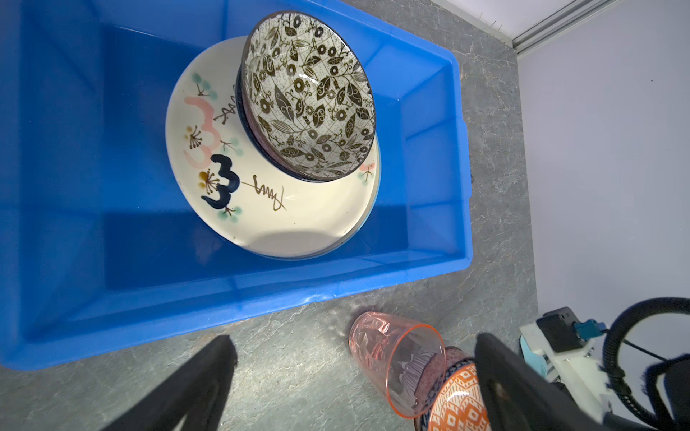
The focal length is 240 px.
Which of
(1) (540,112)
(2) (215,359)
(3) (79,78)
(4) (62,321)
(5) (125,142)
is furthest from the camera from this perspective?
(1) (540,112)

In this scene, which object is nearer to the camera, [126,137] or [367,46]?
[126,137]

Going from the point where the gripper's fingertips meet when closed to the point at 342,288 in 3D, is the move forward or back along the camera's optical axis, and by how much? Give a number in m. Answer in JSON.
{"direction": "forward", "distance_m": 0.107}

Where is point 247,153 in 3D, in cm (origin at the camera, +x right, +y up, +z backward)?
(-9.6, 5.1, -22.8)

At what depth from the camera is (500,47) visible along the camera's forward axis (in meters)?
0.54

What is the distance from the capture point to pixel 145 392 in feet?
0.69

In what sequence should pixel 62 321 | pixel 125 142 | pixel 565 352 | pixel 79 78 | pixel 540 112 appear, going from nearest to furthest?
pixel 62 321 → pixel 79 78 → pixel 125 142 → pixel 565 352 → pixel 540 112

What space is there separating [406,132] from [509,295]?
392 mm

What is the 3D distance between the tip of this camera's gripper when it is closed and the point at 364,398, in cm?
28.7

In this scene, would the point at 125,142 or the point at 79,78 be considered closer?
the point at 79,78

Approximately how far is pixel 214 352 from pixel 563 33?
2.601ft

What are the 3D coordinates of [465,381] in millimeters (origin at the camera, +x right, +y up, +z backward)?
(126, -173, -264)

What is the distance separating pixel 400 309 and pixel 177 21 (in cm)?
39.4

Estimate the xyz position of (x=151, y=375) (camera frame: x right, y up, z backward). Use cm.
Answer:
(-17.5, -13.5, -21.4)

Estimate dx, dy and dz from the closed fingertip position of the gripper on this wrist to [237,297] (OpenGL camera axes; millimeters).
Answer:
(-78, -6, -77)

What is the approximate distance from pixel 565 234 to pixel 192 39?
27.96 inches

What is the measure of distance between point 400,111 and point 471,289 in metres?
0.32

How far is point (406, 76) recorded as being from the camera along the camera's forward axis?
315 mm

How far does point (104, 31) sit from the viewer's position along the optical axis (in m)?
0.21

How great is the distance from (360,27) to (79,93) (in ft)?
0.75

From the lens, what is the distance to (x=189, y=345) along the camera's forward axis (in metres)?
0.23

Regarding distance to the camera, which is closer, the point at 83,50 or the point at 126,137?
the point at 83,50

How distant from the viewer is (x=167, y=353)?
220mm

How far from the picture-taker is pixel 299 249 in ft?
0.77

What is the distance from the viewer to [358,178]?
0.28 metres

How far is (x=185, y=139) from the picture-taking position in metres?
0.20

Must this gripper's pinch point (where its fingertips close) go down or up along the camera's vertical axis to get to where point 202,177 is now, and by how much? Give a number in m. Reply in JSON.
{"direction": "up", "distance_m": 0.078}
